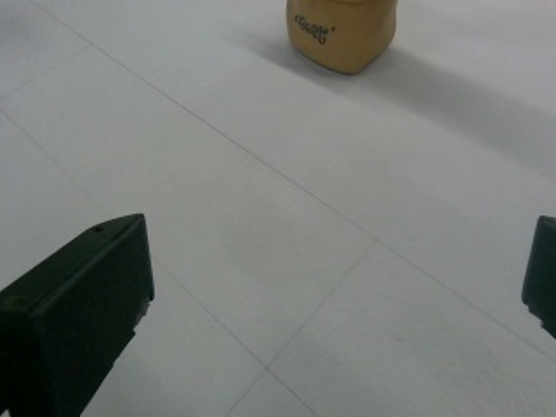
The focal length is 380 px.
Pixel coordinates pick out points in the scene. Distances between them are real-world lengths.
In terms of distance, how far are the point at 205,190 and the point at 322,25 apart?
14.0 centimetres

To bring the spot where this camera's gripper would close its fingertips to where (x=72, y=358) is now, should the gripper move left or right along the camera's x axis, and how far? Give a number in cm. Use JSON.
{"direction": "left", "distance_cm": 5.1}

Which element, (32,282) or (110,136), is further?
(110,136)

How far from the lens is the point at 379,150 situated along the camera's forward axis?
0.249 m

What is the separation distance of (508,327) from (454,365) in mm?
35

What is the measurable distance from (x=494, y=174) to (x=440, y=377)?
130 millimetres

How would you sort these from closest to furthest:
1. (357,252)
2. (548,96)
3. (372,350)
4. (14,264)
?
(372,350)
(357,252)
(14,264)
(548,96)

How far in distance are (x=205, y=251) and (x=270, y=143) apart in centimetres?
8.7

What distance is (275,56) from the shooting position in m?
0.310

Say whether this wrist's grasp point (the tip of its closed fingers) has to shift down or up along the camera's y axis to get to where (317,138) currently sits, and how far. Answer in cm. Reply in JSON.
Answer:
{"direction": "up", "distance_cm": 5.5}

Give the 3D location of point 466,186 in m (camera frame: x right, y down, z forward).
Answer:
(0.118, -0.014, 0.228)

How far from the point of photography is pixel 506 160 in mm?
234

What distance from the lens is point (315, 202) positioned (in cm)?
23.4

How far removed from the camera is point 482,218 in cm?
21.6

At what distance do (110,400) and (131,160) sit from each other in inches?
5.94

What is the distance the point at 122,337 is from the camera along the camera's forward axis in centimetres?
8.0

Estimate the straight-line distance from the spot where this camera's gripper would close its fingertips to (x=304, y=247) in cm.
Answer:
10.9

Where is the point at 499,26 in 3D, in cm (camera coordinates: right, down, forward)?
(18.5, -15.2, 30.1)

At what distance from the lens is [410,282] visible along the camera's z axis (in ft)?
0.661

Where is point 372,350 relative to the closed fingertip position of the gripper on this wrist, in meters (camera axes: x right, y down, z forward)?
(0.032, 0.065, 0.075)

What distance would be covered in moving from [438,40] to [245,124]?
174mm

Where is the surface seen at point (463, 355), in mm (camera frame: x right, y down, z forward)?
(91, 72, 180)

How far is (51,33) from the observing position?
0.358 m

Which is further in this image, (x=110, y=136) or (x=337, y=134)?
(x=110, y=136)

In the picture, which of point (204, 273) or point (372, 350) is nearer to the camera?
point (372, 350)

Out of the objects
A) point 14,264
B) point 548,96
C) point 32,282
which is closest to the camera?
point 32,282

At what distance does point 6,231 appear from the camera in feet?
0.816
